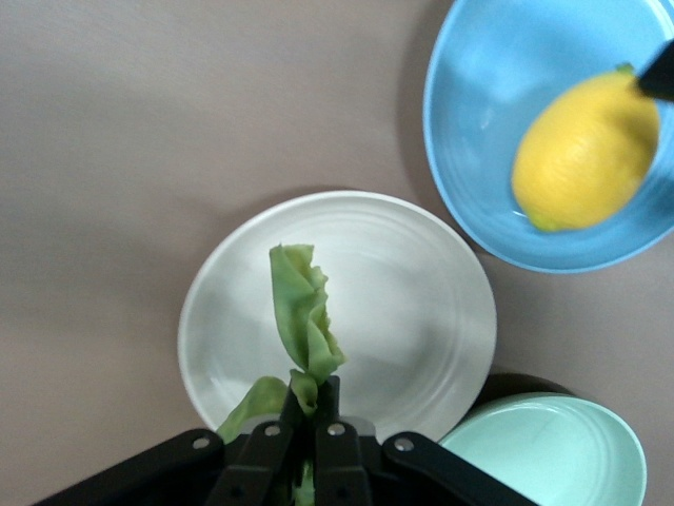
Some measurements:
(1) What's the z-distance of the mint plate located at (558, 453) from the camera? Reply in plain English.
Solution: The camera sees the mint plate located at (558, 453) at a depth of 314 millimeters.
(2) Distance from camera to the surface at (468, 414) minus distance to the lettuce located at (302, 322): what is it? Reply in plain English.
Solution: Relative to the lettuce located at (302, 322), the surface at (468, 414) is further back by 139 millimeters.
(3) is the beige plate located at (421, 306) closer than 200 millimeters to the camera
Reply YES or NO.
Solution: NO
